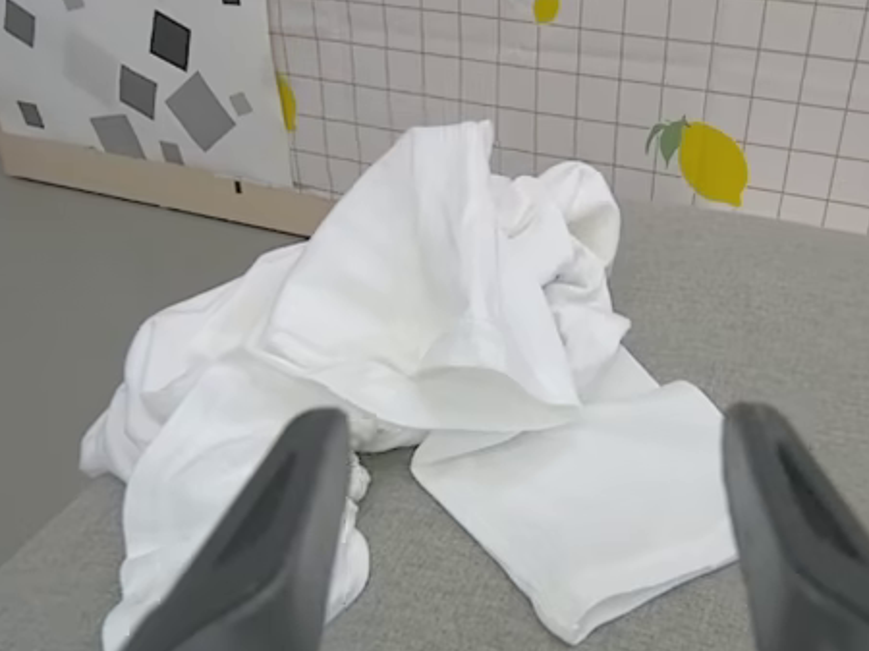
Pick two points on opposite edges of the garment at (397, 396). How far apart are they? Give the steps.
Actual size: about 23.3 cm
Edge pixels: (89, 429), (642, 370)
Size in the image = sqrt((642 - 89)^2 + (429 - 370)^2) = 556 px
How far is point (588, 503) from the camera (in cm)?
33.5
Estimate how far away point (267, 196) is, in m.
1.325
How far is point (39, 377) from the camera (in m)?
1.086
